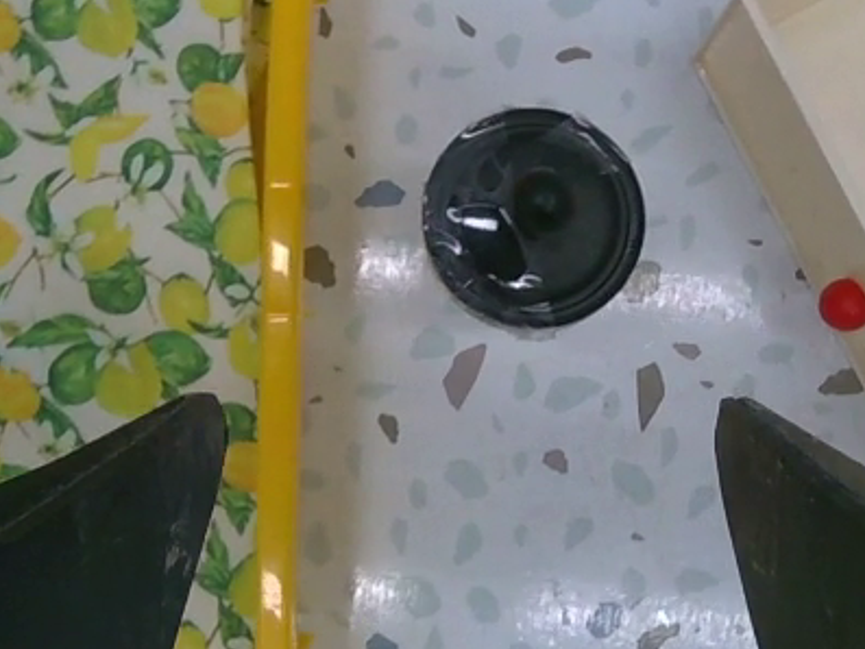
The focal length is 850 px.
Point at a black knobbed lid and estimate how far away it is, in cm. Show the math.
Position in the image: (532, 199)
Opposite edges: (423, 218), (643, 218)
Apparent span = 643 − 423 = 220 px
Physical span ≈ 6.1 cm
Distance from the camera = focal length × physical span ÷ apparent span = 850 × 6.1 ÷ 220 = 23.6 cm
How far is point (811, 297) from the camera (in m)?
0.34
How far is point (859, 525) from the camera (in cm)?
8.9
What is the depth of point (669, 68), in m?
0.35
